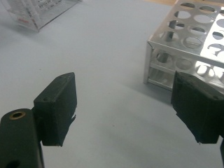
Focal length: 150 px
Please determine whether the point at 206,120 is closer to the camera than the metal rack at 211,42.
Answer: Yes.
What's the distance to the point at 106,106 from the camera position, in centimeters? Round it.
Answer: 20cm.
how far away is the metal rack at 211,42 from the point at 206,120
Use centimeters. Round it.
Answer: 11cm.
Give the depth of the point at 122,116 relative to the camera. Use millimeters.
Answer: 188mm.
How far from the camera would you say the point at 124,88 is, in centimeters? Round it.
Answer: 21cm.
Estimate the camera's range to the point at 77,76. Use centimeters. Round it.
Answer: 23cm.
